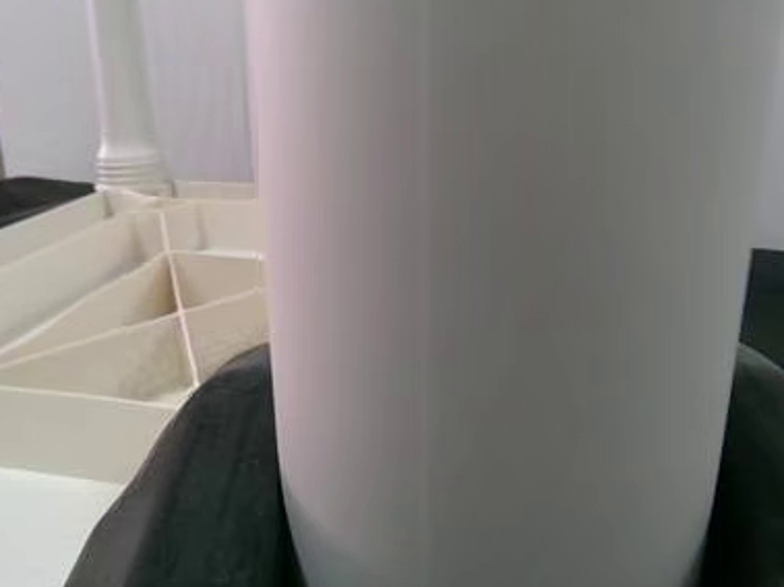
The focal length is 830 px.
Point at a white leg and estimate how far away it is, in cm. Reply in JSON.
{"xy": [518, 3], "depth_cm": 5.2}
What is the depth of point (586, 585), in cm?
5.7
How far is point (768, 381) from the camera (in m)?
0.069
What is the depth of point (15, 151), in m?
0.912
